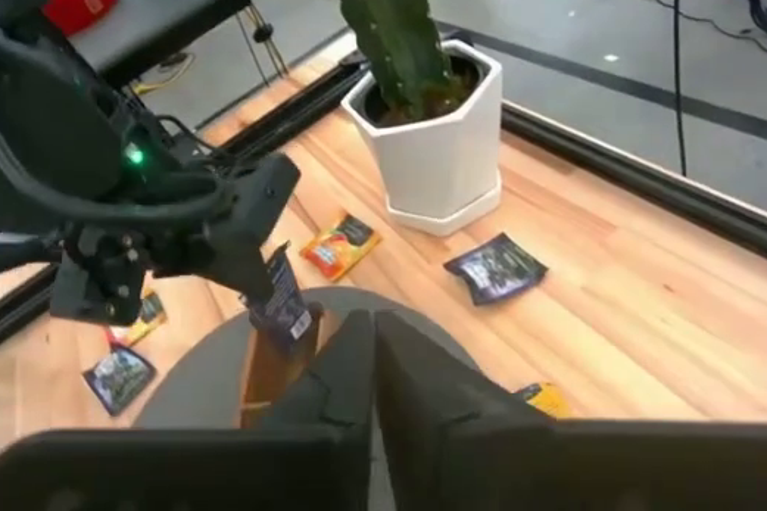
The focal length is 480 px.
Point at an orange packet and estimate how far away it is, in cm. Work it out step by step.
Location: (343, 240)
Opposite edges: (317, 266), (362, 224)
Size in pixels = sqrt((362 - 317)^2 + (266 - 224)^2) = 62 px
Physical size: about 7.0 cm
Distance = focal length * physical size / size in pixels = 480 * 7.0 / 62 = 54.2 cm
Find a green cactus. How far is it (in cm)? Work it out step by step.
Location: (383, 5)
Opposite edges: (365, 56), (435, 27)
Size in pixels = sqrt((435 - 365)^2 + (56 - 27)^2) = 76 px
Physical size: about 6.2 cm
Distance = focal length * physical size / size in pixels = 480 * 6.2 / 76 = 39.2 cm
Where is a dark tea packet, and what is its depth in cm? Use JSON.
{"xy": [498, 270], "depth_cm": 43.1}
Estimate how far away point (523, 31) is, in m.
2.16
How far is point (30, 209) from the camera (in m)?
0.17
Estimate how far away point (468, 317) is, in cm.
42.3
